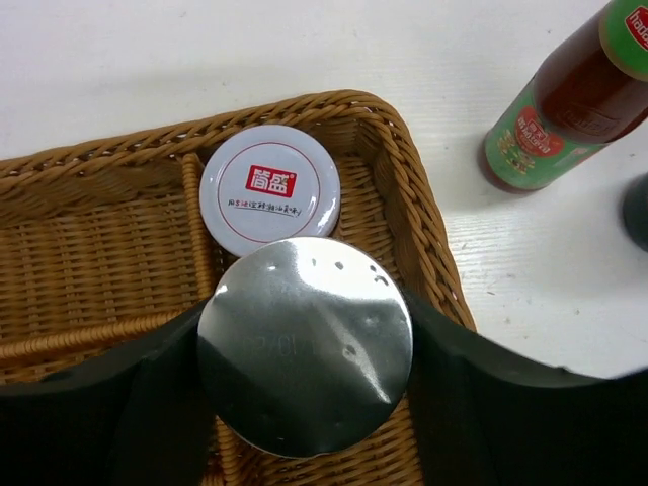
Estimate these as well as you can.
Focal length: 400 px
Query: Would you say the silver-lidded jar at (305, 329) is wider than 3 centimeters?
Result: Yes.
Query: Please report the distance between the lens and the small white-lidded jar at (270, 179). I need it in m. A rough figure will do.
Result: 0.17
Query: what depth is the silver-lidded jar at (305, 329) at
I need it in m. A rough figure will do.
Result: 0.10
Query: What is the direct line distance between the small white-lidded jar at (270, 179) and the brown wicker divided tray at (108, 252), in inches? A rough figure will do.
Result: 6
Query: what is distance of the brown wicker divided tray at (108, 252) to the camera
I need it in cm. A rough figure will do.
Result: 26
